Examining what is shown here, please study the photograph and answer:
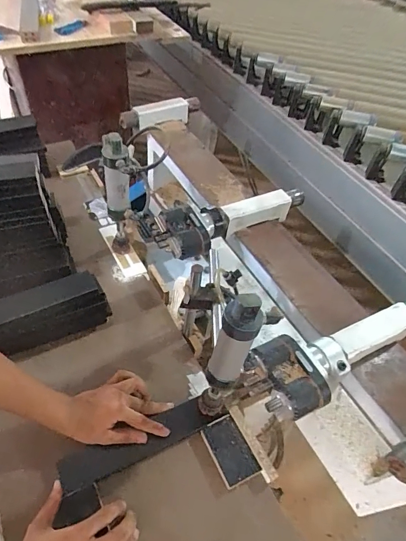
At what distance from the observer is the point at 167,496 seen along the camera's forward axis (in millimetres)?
518

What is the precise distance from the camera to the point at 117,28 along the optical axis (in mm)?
1236

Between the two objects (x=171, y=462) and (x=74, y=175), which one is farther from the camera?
(x=74, y=175)

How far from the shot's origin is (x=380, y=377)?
71.8 cm

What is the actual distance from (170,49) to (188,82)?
0.190m

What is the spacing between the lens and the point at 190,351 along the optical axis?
0.690 meters

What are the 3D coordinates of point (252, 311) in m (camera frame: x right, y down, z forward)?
(0.056, 0.049, 0.415)

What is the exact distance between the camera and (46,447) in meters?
0.539

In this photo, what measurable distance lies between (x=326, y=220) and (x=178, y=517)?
3.944ft

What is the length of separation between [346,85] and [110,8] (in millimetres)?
1007

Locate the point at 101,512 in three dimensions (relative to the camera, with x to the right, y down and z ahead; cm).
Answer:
(-14.1, 33.5, 46.2)

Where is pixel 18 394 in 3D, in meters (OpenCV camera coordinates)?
(-0.248, 0.168, 0.453)

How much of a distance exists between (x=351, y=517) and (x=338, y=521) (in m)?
0.049

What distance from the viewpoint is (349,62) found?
65.20 inches

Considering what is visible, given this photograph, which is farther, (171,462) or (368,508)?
(368,508)

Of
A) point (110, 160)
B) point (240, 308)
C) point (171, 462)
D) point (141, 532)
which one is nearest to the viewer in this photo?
point (240, 308)

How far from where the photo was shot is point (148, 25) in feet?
4.327

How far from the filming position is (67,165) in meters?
1.007

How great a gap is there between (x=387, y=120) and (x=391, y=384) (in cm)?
105.0

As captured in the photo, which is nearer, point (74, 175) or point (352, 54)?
point (74, 175)

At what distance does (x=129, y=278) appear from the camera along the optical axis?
797 millimetres

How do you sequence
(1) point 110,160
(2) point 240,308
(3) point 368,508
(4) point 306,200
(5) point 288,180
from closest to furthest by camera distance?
(2) point 240,308, (1) point 110,160, (3) point 368,508, (4) point 306,200, (5) point 288,180

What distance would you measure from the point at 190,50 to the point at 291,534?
7.000 feet
